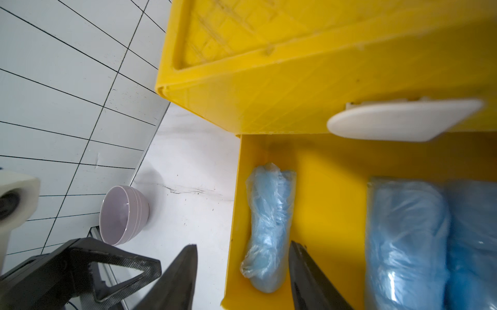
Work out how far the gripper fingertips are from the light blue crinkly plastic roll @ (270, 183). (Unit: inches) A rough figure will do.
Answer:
3
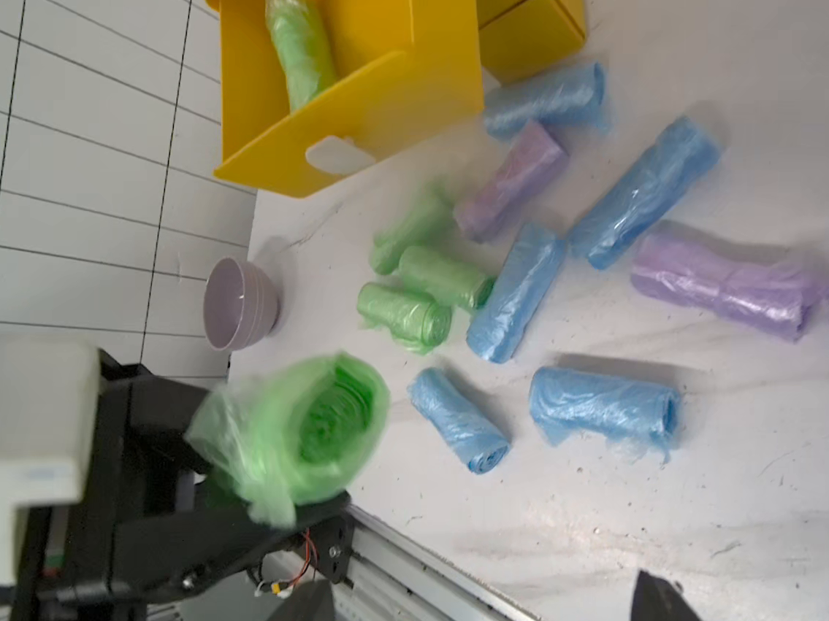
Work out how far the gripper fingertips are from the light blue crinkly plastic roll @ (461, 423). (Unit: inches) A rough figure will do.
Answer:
12
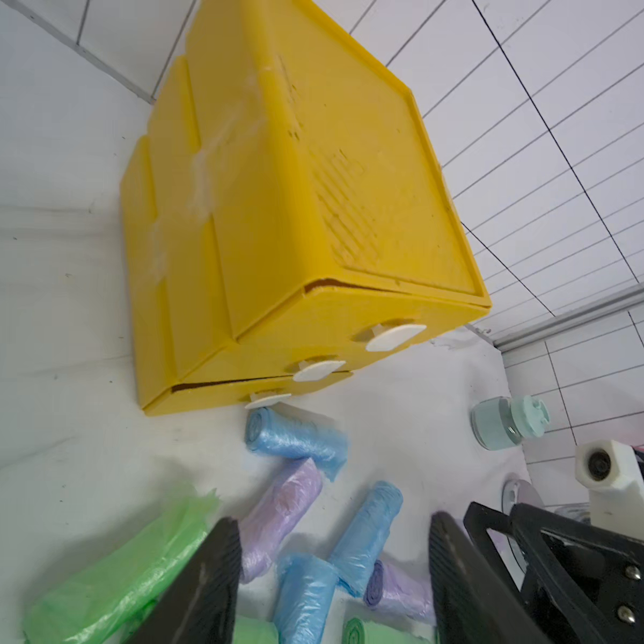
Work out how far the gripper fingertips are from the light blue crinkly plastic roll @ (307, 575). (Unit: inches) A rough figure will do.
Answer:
10
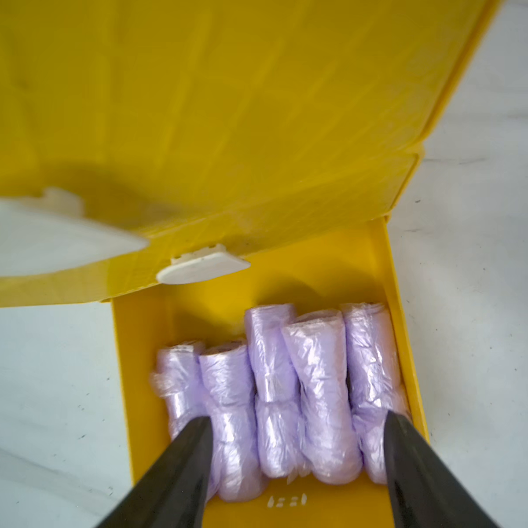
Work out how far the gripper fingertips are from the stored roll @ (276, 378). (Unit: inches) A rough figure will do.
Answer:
5
